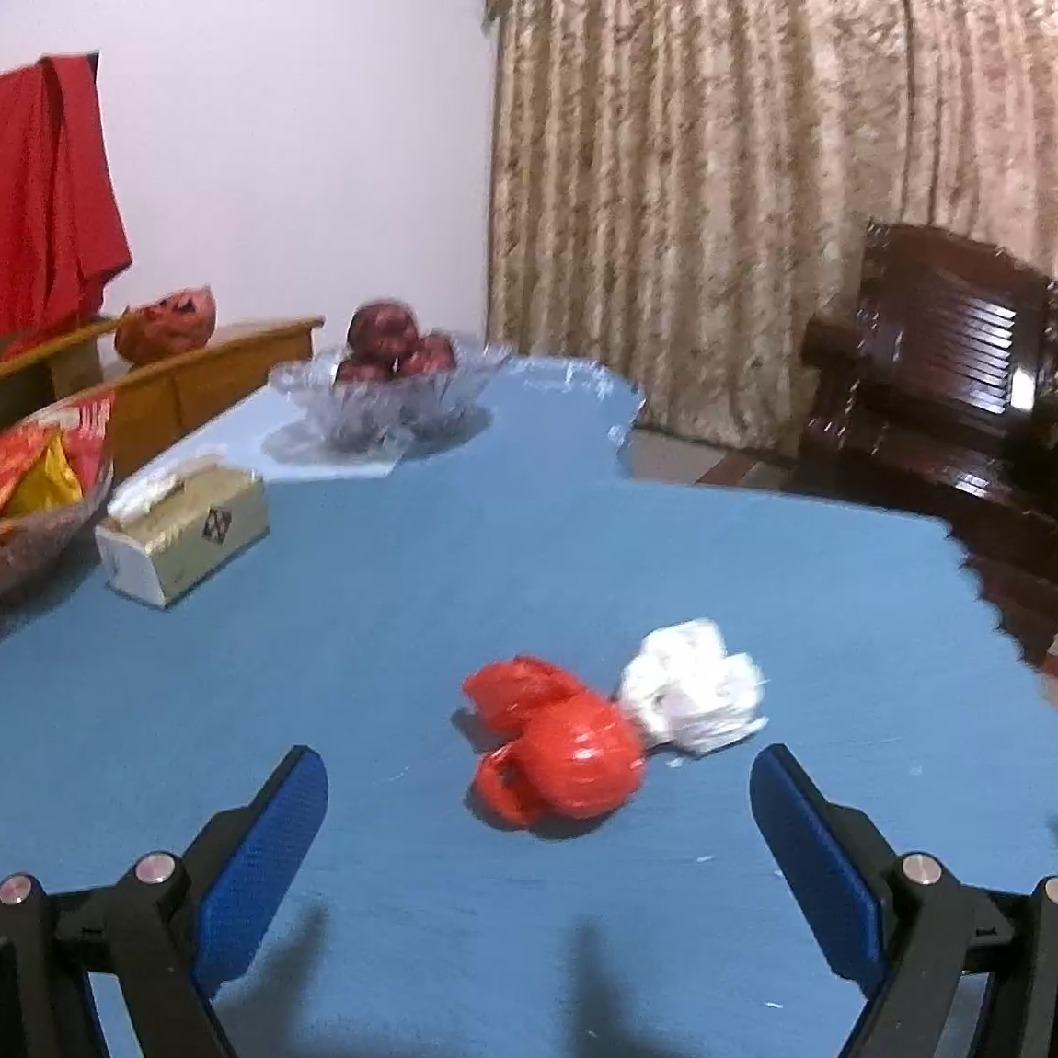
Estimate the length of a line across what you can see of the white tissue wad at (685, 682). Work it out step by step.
Actual size ~ 6.1 cm
Edge pixels: (653, 633), (728, 746)
Size in the image = sqrt((728 - 653)**2 + (746 - 633)**2) = 136 px
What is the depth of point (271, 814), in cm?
8.6
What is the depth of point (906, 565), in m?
0.365
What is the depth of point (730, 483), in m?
1.751
